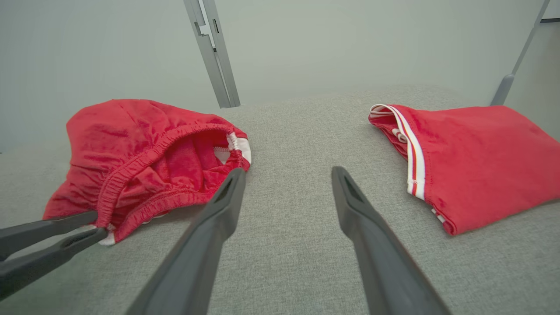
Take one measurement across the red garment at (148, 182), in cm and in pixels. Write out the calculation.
True span ≈ 14.4 cm
Edges: (137, 226), (168, 105)
Apparent span = √((168 − 137)² + (226 − 105)²) = 125 px
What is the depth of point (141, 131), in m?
0.22
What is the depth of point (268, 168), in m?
0.27
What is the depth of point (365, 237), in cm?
7.3
